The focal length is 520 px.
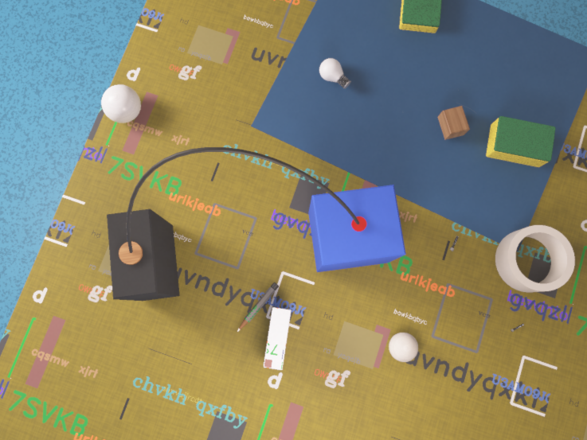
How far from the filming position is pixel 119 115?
0.811m

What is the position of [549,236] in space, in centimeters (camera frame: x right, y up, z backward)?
(38.4, -2.5, -79.0)

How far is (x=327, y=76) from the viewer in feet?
2.770

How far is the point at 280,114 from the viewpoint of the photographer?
0.860 meters

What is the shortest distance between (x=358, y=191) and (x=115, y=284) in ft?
1.119

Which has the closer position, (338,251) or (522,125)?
(338,251)

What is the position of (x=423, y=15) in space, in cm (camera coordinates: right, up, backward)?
(21.4, 33.7, -86.4)

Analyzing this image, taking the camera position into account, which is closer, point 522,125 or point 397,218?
point 397,218

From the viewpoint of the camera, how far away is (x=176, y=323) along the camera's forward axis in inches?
31.60

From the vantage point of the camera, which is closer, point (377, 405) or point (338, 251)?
point (338, 251)

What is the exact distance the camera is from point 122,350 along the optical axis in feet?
2.608

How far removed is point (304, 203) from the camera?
836 mm

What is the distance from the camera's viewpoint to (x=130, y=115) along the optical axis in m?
0.819

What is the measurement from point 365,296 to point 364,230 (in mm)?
159

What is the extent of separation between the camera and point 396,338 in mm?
770

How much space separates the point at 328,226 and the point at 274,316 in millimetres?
152

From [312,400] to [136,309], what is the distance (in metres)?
0.303

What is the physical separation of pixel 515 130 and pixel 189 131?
0.518 m

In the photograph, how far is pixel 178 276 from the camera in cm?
81.5

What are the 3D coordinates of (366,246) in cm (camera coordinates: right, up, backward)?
(9.7, -3.5, -69.0)

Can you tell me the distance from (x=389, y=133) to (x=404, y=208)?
0.126 meters
